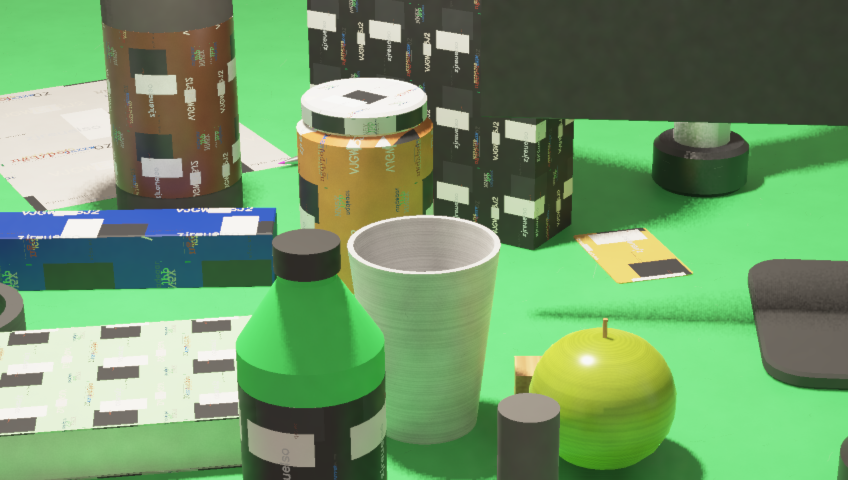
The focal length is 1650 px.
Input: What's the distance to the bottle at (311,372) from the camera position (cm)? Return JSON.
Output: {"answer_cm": 71.4}
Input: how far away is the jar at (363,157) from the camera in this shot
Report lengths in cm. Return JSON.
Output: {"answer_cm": 101.4}
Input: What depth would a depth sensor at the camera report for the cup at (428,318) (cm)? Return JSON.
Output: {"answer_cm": 84.4}
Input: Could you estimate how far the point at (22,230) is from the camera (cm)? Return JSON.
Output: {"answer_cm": 107.0}
